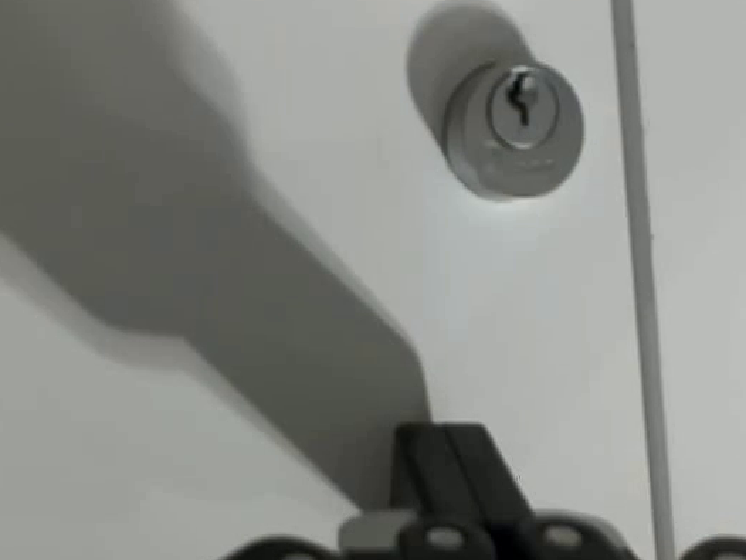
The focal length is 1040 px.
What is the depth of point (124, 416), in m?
0.176
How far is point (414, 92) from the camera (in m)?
0.180
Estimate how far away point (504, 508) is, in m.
0.139
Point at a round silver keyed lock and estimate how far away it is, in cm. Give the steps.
Location: (515, 108)
Endpoints: (513, 60), (513, 197)
Span in pixels = 197 − 60 = 137 px
True span ≈ 2.3 cm
Distance from the camera = focal length × true span ÷ span in pixels = 1040 × 2.3 ÷ 137 = 17.5 cm
